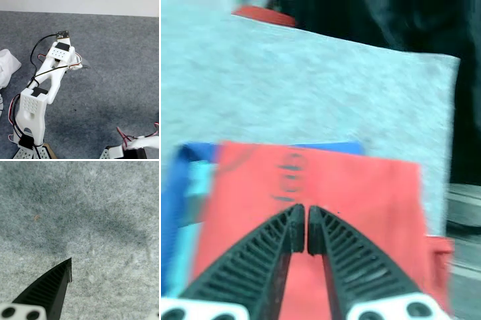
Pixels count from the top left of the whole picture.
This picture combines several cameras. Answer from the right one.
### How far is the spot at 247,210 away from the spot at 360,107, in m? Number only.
0.152

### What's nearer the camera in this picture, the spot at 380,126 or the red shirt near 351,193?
red shirt near 351,193

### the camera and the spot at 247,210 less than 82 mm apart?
Nope.

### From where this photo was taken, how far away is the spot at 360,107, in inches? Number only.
11.6

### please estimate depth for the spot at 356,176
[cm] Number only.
21.5

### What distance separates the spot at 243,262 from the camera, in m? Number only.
0.093

